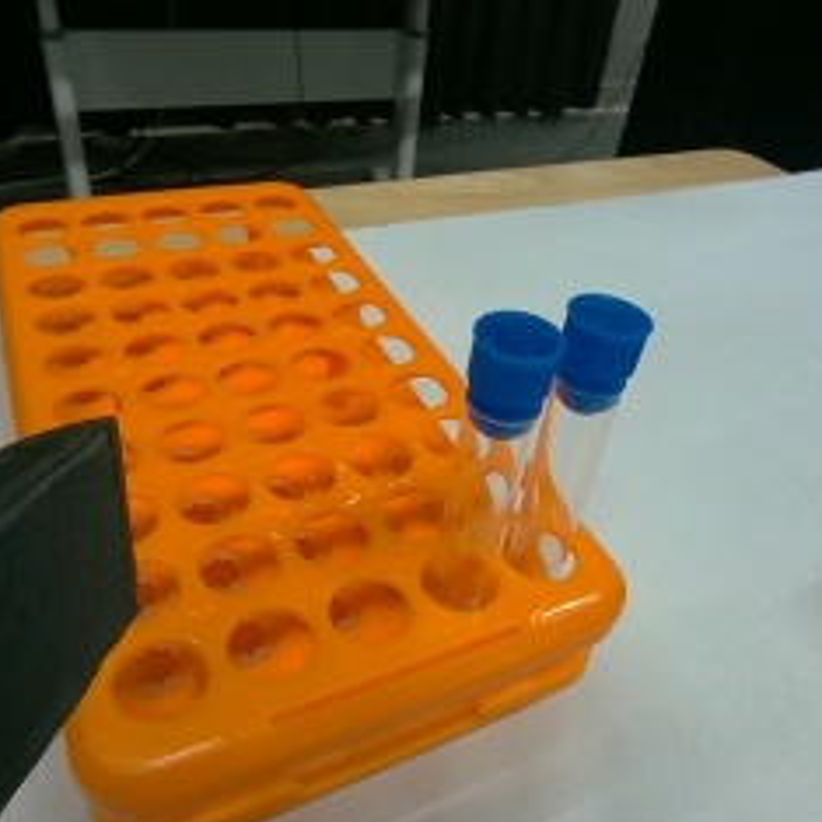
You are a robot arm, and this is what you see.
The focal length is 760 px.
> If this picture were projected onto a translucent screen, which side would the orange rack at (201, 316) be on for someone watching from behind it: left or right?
Right.
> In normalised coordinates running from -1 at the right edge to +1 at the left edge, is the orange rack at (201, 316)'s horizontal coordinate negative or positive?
Positive.
